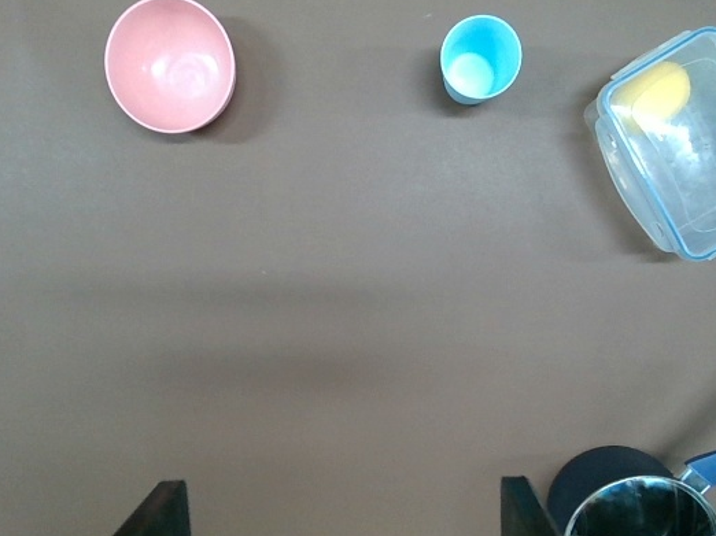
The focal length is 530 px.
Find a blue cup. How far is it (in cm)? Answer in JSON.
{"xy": [480, 55], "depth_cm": 56.8}
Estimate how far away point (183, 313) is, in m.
0.628
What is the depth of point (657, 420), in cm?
62.8
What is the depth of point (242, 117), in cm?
59.5
